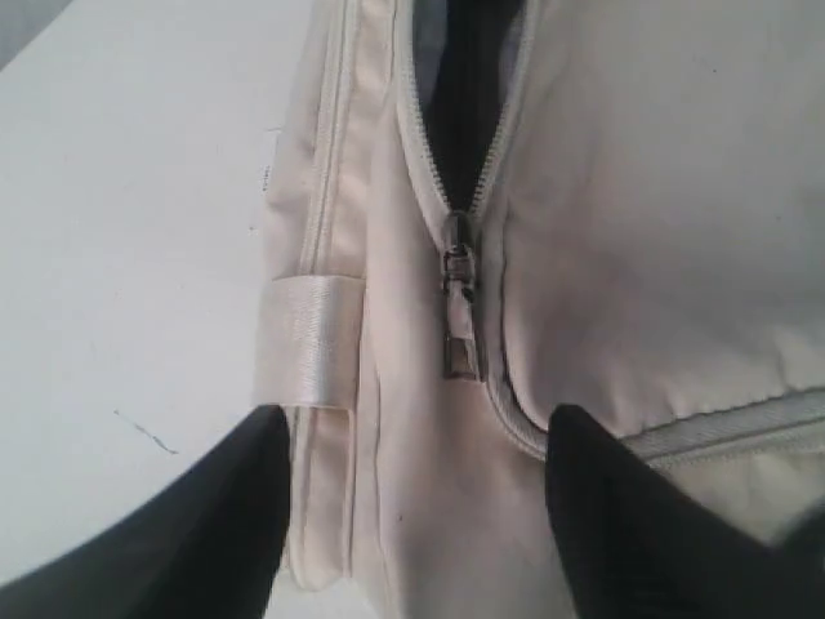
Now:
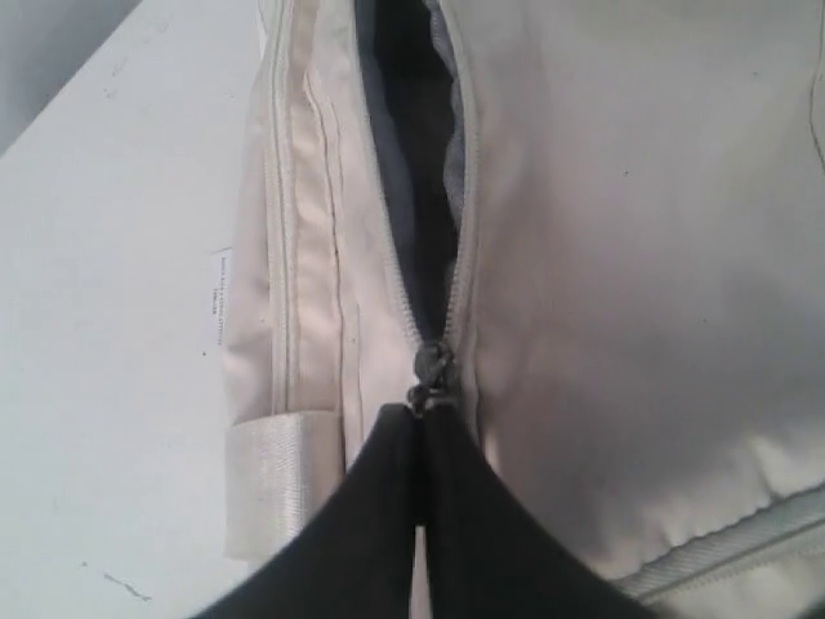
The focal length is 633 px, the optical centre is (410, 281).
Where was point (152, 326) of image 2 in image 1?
[199, 197]
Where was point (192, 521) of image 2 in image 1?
[223, 387]
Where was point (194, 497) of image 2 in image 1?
[226, 365]
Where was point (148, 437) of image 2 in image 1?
[187, 303]
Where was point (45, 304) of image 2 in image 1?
[96, 161]
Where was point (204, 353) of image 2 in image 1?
[248, 230]
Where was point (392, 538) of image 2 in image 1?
on the gripper
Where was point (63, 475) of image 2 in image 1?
[102, 327]
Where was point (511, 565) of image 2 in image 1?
on the gripper
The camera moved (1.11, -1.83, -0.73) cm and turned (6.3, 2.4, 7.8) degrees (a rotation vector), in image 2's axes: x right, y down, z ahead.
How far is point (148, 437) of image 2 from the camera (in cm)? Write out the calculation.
Match in image 1: (187, 303)
Lens distortion: small
With the camera's turn undone = (187, 303) rotated by (-6.3, -2.4, -7.8) degrees = (164, 407)
Disparity in y = 407 − 437 = -30 px
Pixels from centre = 407 − 281 = 126 px
Depth = (focal length × move down − pixels from centre × move ahead) ÷ disparity = (633 × (-1.83) − 126 × (-0.73)) ÷ (-30) = (-1158.39 − (-91.98)) ÷ (-30) = -1066.41 ÷ (-30) = 35.5 cm
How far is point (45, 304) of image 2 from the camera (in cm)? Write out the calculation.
Match in image 1: (96, 161)
Lens distortion: small
With the camera's turn undone = (96, 161) rotated by (-6.3, -2.4, -7.8) degrees = (57, 276)
Disparity in y = 276 − 304 = -28 px
Pixels from centre = 276 − 281 = -5 px
Depth = (focal length × move down − pixels from centre × move ahead) ÷ disparity = (633 × (-1.83) − (-5) × (-0.73)) ÷ (-28) = (-1158.39 − 3.65) ÷ (-28) = -1162.04 ÷ (-28) = 41.5 cm
